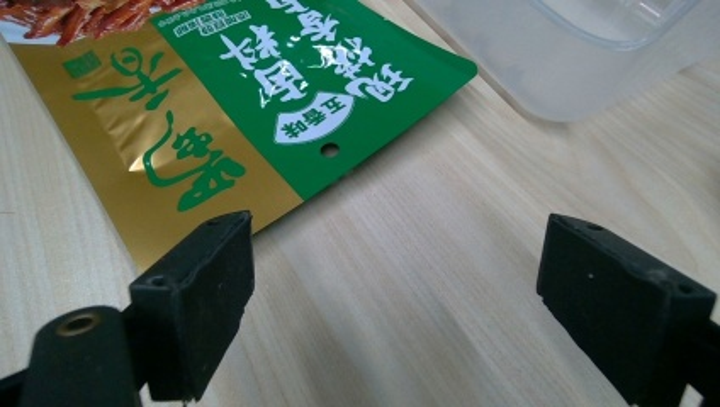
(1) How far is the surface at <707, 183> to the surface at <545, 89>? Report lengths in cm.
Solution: 8.7
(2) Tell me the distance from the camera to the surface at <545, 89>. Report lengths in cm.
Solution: 15.9
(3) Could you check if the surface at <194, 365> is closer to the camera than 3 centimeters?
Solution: no
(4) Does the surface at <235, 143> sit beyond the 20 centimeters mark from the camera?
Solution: no
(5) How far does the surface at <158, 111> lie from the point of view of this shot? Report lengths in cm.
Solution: 16.0
